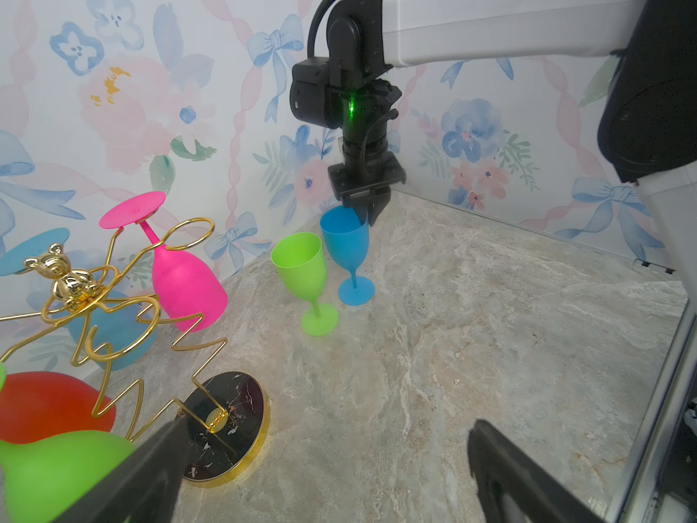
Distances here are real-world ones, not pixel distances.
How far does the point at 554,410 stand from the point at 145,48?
0.81 meters

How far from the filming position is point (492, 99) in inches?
25.38

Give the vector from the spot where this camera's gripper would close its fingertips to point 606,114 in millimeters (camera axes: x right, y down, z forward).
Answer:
(193, -152, 137)

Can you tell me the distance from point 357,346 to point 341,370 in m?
0.05

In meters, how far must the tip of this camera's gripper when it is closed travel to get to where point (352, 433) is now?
0.36

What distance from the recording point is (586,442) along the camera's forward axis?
0.37 meters

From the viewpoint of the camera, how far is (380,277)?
623 millimetres

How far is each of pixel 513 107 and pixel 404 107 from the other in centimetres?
27.1

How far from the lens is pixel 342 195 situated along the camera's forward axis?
41.2 cm

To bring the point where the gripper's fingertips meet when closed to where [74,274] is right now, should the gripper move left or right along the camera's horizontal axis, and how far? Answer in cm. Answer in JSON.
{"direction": "left", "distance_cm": 23.6}

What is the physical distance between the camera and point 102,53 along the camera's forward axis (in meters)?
0.45

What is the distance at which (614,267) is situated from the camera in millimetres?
551

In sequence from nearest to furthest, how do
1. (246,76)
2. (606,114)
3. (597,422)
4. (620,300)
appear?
(606,114), (597,422), (620,300), (246,76)

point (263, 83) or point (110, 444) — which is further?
point (263, 83)

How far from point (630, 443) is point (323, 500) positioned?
369mm

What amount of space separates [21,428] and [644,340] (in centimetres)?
76.3

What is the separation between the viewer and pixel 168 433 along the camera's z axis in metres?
0.08

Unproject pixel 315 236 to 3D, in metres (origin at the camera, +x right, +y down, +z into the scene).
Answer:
(-0.056, -0.037, 0.477)

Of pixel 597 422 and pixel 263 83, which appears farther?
pixel 263 83

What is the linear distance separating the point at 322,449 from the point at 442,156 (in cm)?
70.1

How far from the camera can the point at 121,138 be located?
0.50 metres

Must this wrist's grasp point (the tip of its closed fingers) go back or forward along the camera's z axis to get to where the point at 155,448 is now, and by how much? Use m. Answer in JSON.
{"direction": "back", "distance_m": 0.019}

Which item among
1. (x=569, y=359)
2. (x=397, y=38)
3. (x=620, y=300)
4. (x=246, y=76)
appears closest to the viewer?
(x=397, y=38)

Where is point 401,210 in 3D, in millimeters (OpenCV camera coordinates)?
(136, -124, 787)

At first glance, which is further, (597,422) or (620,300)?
(620,300)

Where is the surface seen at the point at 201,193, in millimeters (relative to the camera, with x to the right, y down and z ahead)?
(-324, -139, 621)

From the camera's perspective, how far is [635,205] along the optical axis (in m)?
0.57
